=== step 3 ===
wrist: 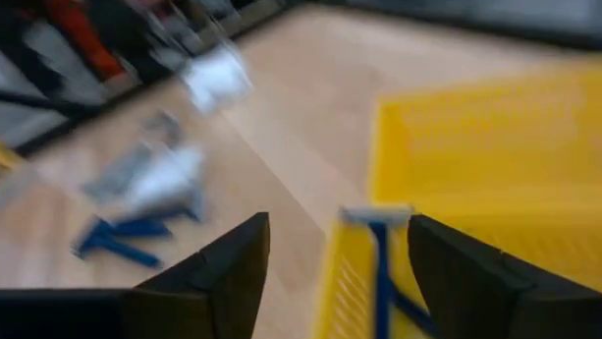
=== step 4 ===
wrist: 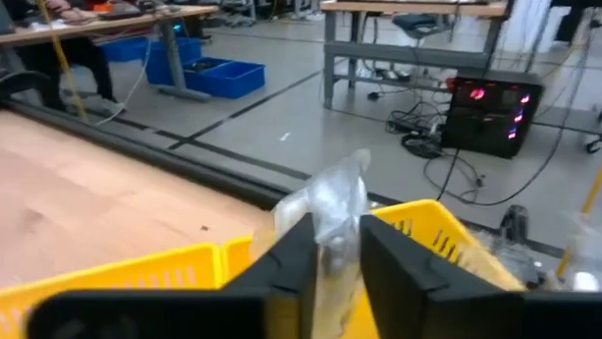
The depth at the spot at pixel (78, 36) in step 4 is 2.185m.
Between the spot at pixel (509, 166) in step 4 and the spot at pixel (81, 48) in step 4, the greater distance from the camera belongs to the spot at pixel (81, 48) in step 4.
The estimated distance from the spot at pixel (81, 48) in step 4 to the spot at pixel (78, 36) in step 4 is 0.115m.
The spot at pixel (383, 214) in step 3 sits 0.174m from the camera.
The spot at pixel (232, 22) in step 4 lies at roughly 5.718m from the camera.
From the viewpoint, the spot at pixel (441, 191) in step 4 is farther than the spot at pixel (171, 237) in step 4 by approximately 1.424m.
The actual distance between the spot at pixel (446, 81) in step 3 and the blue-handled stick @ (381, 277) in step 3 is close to 0.264m.
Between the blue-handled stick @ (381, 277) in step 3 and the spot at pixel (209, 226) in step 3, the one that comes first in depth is the blue-handled stick @ (381, 277) in step 3.
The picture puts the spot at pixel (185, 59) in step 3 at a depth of 0.655m.
